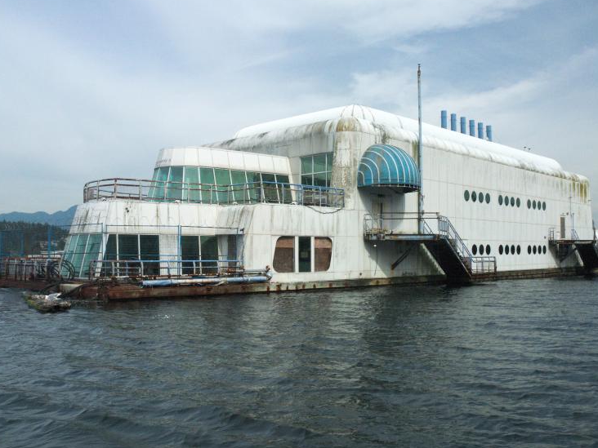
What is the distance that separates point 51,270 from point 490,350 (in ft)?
88.1

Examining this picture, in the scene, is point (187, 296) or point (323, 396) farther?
point (187, 296)

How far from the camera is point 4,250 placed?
146ft

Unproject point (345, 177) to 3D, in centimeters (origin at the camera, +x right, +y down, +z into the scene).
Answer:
(303, -306, 3849)

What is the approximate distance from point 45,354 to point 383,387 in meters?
9.92

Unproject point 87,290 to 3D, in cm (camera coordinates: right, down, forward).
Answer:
(-1012, 321, 2781)

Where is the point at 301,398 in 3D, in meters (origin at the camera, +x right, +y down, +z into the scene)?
(0.06, 3.74, 12.42)

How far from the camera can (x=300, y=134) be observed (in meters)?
41.4

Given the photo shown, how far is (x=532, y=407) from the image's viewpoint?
39.2 feet

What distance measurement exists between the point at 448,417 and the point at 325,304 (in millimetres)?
17238

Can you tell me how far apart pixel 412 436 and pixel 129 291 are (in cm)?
2018

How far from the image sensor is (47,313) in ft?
81.9

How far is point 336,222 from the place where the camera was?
37.2 m

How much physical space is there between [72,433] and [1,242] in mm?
35725

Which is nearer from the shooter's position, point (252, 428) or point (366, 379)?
point (252, 428)

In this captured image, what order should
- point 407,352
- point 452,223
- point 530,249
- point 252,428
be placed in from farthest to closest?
point 530,249, point 452,223, point 407,352, point 252,428

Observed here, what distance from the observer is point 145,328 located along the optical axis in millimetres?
20503

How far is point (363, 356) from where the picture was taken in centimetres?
1655

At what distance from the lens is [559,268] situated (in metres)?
60.0

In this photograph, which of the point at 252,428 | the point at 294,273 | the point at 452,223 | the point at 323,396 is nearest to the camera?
the point at 252,428

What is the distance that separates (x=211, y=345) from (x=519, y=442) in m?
10.0

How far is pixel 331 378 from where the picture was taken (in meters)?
14.1
